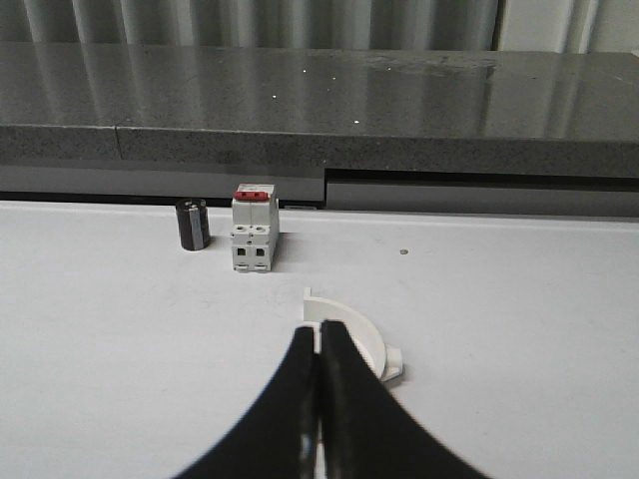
Is the surface at (x=386, y=398) or is the surface at (x=331, y=336) the farther one from the camera?
Answer: The surface at (x=331, y=336).
I want to know how far the surface at (x=299, y=16) is from the camera.
Answer: 102.3 cm.
What is the depth value of the surface at (x=330, y=395)?
Answer: 8.8 cm.
Checking: how far is the surface at (x=533, y=168) from my camera right now?
Answer: 52.7 cm.
What is the depth value of the surface at (x=90, y=173)?
Answer: 58.6 cm.
Compute the depth of the surface at (x=151, y=379) in camera coordinates.
Answer: 34.5 cm.
Could you work out the distance between the surface at (x=331, y=336) and the surface at (x=151, y=379)?
Answer: 28.0 cm.
